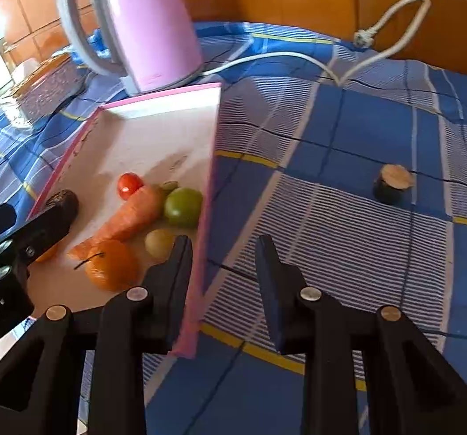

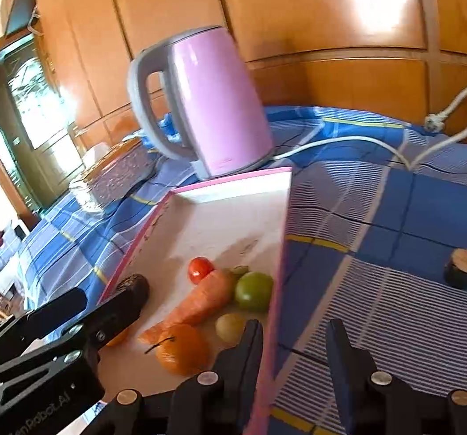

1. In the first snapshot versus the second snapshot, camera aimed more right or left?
Right.
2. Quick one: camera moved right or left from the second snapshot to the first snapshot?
Right.
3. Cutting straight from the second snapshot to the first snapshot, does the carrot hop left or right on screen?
Left.
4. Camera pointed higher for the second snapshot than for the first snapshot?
Yes.
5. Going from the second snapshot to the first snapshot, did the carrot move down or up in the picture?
Up.
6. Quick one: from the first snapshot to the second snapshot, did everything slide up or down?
Down.
